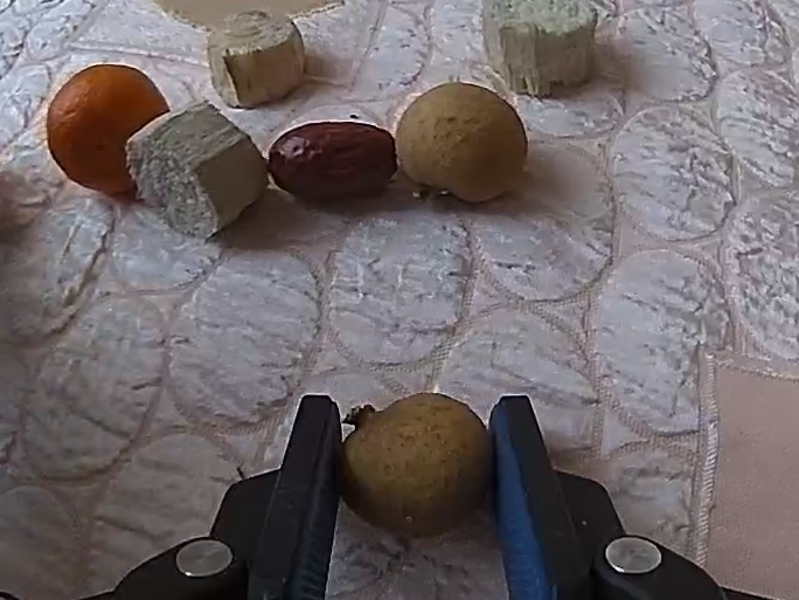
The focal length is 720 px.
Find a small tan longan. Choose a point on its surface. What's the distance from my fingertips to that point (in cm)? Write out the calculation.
Where the fingertips would meet: at (404, 436), depth ~ 12.9 cm
Small tan longan: at (412, 460), depth ~ 10.7 cm
Ahead = object depth - fingertip depth = 10.7 - 12.9 = -2.2 cm
Right of the fingertips ~ 0.1 cm
Down from the fingertips ~ -0.2 cm
Straight-line distance = sqrt(ahead**2 + right**2 + down**2) = sqrt((-2.2)**2 + 0.1**2 + (-0.2)**2) = 2.2 cm
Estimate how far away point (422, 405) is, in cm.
11.5
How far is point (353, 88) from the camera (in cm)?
19.5
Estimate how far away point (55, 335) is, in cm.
15.2
